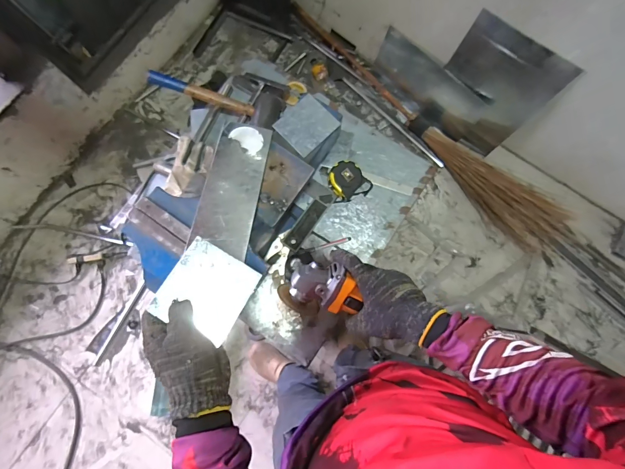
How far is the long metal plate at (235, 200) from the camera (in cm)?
62.3
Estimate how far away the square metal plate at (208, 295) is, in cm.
42.9
